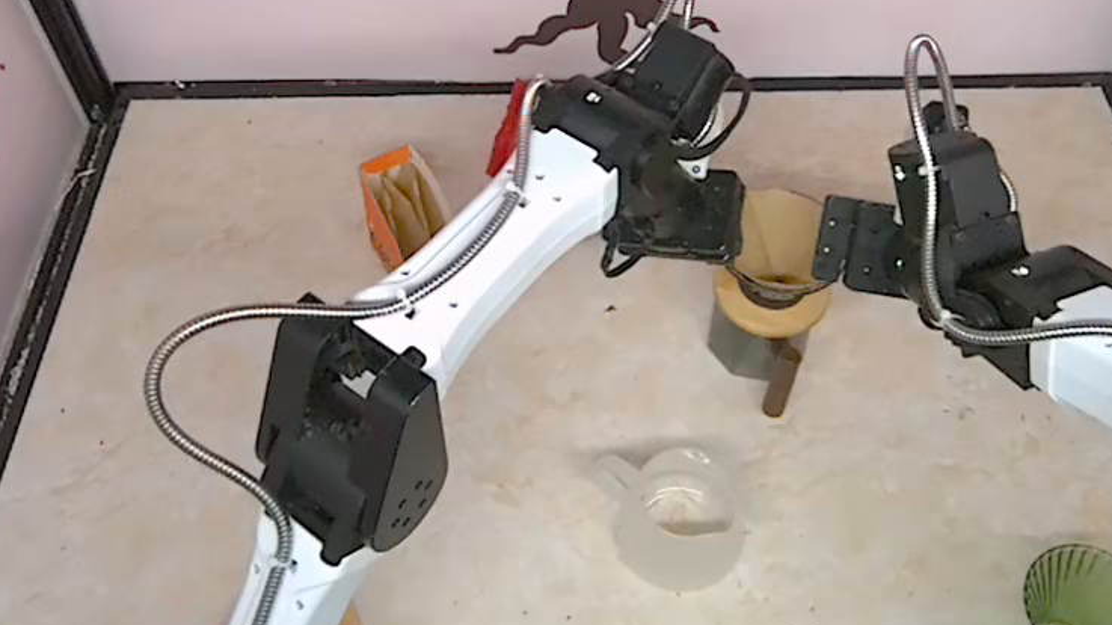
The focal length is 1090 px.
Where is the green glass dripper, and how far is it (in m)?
(1090, 610), 0.844 m
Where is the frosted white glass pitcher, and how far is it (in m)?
(679, 521), 0.916 m
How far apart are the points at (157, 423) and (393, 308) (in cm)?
13.0
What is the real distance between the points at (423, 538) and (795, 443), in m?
0.331
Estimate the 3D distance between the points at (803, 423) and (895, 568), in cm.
14.3
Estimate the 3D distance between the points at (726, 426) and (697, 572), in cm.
13.8
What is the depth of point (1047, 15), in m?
1.238
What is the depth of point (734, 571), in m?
0.885
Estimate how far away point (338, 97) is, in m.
1.243
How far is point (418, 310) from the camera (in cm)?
58.0
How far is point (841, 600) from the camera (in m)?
0.879
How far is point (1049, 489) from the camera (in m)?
0.935
